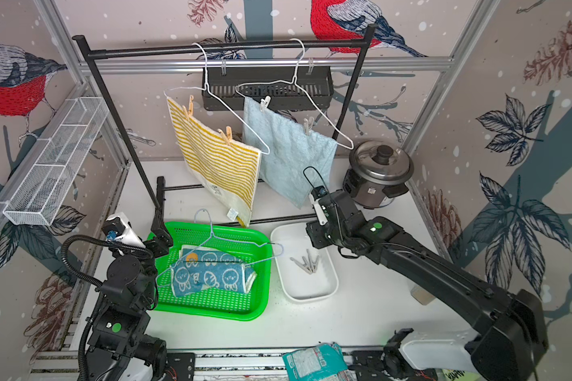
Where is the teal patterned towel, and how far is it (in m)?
(197, 269), 0.880 m
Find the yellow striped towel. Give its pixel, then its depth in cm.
(229, 168), 85.7 cm
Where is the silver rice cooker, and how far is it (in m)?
(378, 172), 0.945 m
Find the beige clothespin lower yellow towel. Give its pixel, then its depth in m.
(227, 136), 0.750 m
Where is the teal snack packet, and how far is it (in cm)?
(321, 377), 70.6 cm
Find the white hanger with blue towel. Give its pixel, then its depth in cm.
(293, 81), 72.4 cm
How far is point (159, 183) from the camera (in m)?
1.139
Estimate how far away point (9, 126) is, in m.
0.701
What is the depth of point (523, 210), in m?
0.699
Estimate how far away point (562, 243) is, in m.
0.615
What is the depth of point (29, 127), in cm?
77.3
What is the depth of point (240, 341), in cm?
78.8
